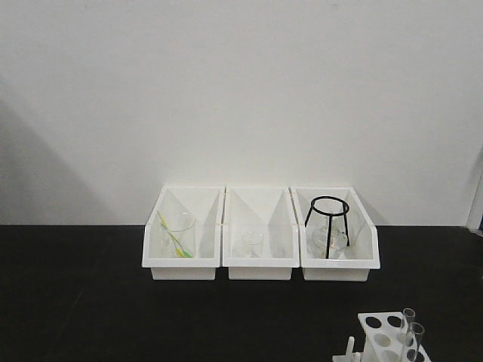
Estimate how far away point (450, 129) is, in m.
0.859
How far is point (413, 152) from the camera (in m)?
0.891
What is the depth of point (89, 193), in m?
0.937
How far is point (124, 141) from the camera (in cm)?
87.4
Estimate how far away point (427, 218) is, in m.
0.958
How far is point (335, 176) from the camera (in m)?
0.904
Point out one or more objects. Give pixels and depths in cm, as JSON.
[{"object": "small clear glass beaker", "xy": [251, 240], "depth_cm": 88.5}, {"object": "yellow green plastic dropper", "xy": [180, 250], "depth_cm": 84.0}, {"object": "clear glass flask", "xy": [318, 228], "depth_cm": 94.7}, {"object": "black wire tripod stand", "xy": [329, 206], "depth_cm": 92.0}]
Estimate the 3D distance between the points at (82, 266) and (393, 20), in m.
0.847
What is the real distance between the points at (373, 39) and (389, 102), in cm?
14.6
